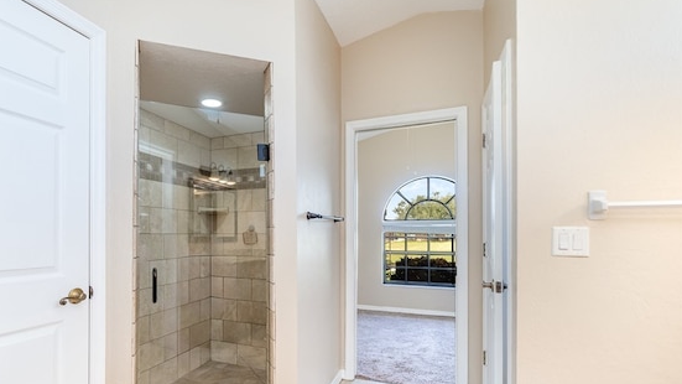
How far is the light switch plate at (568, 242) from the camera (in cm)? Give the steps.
Opposite edges: (551, 241), (589, 241)
True span ≈ 16.0 cm
Span in pixels = 589 - 551 = 38 px
Focal length ≈ 340 px
Depth = focal length × true span / span in pixels = 340 × 16.0 / 38 = 143.2 cm
